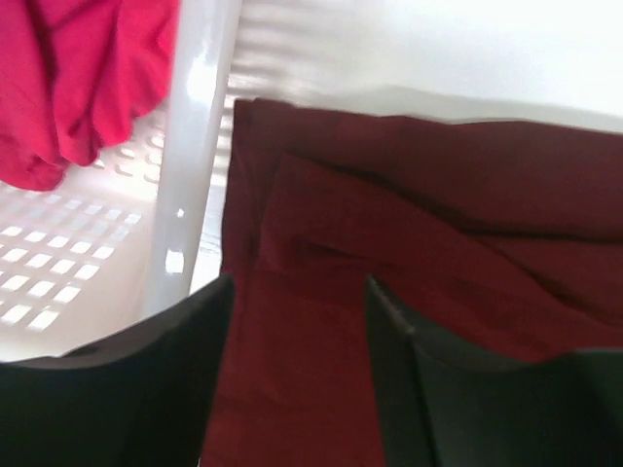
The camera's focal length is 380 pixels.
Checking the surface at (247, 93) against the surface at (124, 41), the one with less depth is the surface at (124, 41).
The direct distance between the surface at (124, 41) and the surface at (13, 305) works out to 11.2cm.
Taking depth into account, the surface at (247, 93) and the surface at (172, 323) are 13.9cm apart.
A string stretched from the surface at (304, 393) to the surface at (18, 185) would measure 21.0cm.
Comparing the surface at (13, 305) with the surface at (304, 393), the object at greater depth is the surface at (304, 393).
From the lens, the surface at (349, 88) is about 19.3cm away.
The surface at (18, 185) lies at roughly 18.8cm from the camera.
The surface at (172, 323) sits 9.4cm from the camera.
